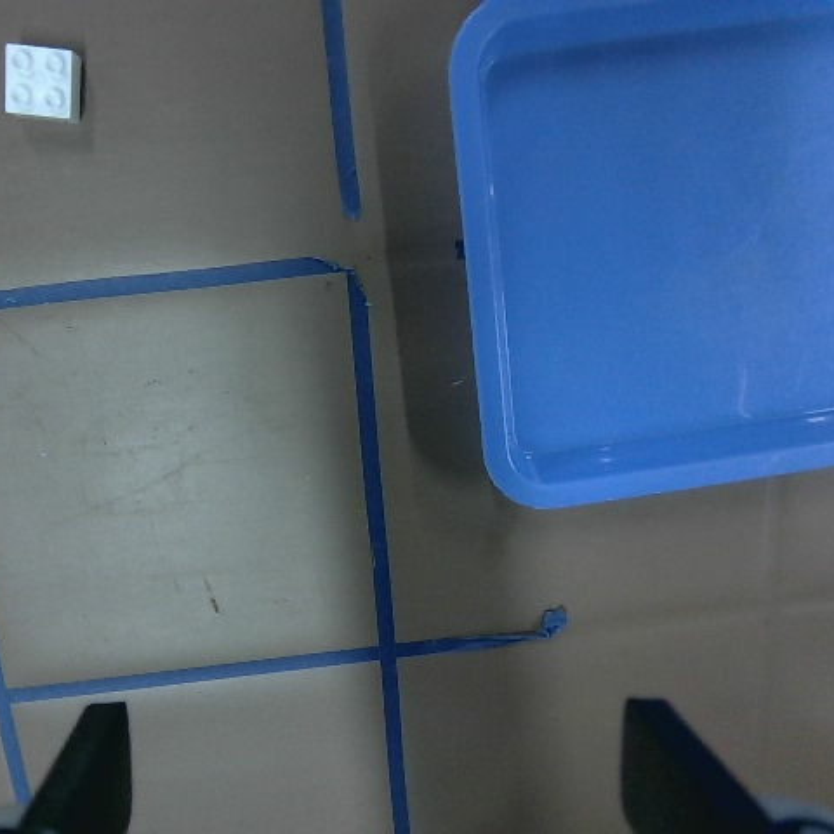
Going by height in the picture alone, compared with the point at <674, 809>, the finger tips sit higher.
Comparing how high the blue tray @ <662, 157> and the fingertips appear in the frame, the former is higher.
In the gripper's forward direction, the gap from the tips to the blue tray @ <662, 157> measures 29.6 cm.
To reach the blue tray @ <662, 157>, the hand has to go right.
